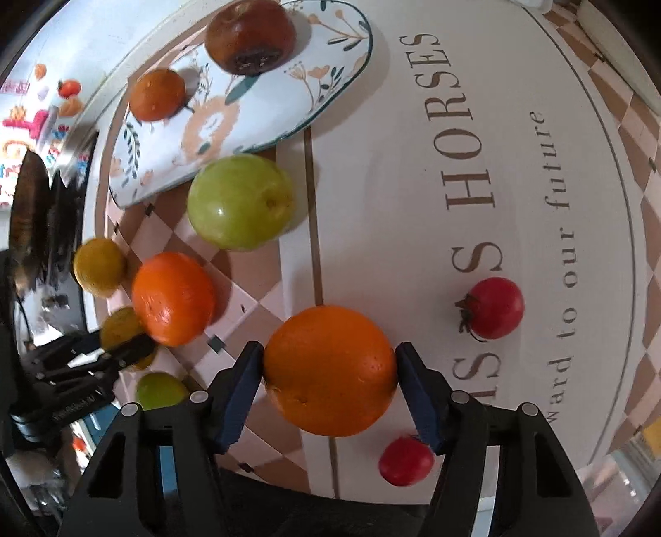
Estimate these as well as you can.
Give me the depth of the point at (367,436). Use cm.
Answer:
about 13.8 centimetres
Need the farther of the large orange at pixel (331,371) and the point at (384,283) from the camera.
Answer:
the point at (384,283)
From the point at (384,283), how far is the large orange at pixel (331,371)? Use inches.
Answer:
about 2.3 inches
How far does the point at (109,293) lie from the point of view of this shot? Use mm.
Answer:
about 189 millimetres
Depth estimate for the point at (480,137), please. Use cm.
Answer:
about 10.8 centimetres
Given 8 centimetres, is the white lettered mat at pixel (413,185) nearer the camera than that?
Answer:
no
